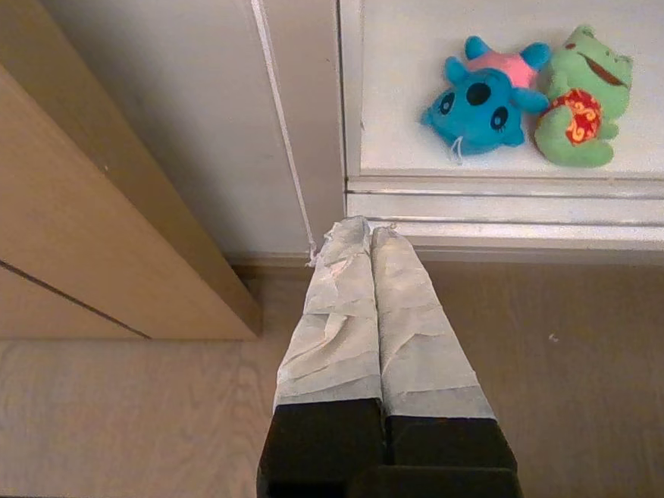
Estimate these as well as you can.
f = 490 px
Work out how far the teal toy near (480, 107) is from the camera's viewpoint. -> It's about 67.5 cm away.
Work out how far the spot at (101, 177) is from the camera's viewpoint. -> It's about 27.2 cm away.
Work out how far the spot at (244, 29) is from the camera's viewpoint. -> It's about 33.1 cm away.
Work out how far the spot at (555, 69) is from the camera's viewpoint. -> It's about 70.0 cm away.
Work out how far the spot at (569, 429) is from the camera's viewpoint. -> It's about 68.0 cm away.
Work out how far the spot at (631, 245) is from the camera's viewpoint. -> It's about 71.9 cm away.
